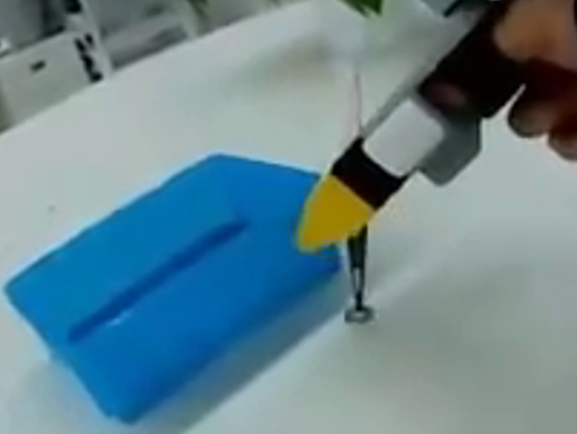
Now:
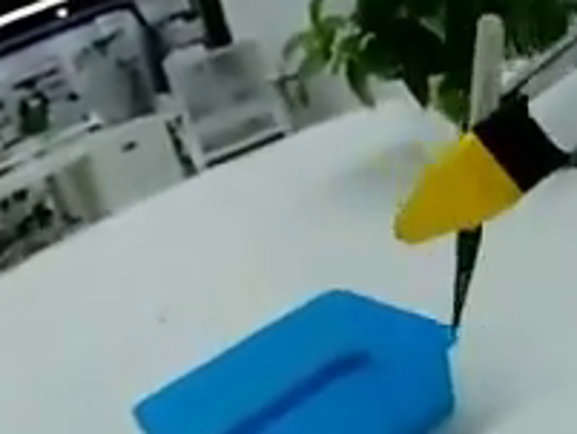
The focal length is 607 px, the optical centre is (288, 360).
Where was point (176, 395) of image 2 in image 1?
[49, 268]
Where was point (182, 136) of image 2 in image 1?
[92, 54]
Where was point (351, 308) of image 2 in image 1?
[231, 171]
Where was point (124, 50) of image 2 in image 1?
out of view
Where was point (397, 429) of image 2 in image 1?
[276, 286]
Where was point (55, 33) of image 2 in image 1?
out of view
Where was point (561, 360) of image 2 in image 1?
[456, 218]
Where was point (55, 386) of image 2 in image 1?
out of view
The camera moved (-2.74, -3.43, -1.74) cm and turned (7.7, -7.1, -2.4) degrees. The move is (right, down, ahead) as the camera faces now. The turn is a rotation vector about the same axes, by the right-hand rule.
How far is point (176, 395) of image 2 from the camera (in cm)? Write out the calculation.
Match in image 1: (49, 268)
Lens distortion: too large to triangulate
Depth ≈ 37.6 cm
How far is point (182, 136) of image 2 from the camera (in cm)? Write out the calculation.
Match in image 1: (92, 54)
Lens distortion: too large to triangulate
Depth ≈ 266.7 cm
